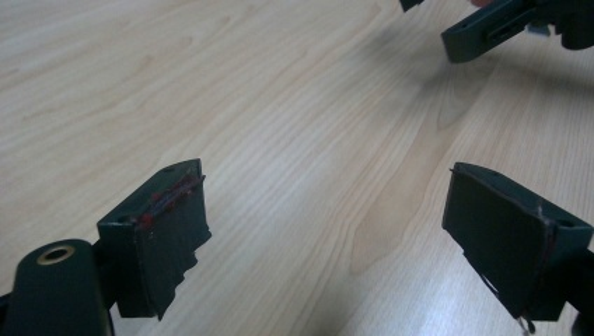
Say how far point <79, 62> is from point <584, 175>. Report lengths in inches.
Estimated: 14.8 in.
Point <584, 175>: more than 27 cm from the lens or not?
No
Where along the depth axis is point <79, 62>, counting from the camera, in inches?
It's roughly 9.5 in from the lens.
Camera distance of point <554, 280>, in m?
Point <554, 280> sits about 0.065 m away.
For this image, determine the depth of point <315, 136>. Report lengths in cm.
Around 20.4 cm.
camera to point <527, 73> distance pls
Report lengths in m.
Maybe 0.265 m.
